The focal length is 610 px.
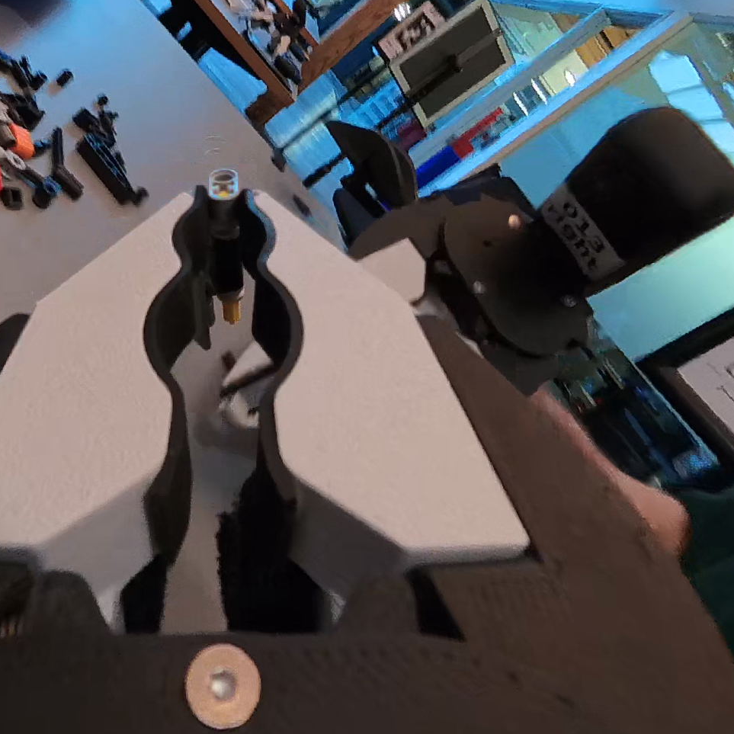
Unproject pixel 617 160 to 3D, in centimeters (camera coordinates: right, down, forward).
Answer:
(8.3, -7.3, 22.6)

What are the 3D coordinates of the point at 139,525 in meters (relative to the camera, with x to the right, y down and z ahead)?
(-0.026, 0.018, 0.069)

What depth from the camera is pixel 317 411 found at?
0.267ft

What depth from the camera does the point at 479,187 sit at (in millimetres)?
2429

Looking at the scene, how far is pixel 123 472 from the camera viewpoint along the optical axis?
6.9 centimetres

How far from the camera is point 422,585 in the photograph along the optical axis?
6.8 centimetres

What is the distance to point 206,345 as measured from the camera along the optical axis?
28.4 cm

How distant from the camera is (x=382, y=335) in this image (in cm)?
9.4

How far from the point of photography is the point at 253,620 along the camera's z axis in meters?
0.207

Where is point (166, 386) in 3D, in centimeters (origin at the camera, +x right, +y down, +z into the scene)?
(-2.7, 0.3, 8.0)

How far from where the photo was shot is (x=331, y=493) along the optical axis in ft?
0.237

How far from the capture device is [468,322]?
276 mm
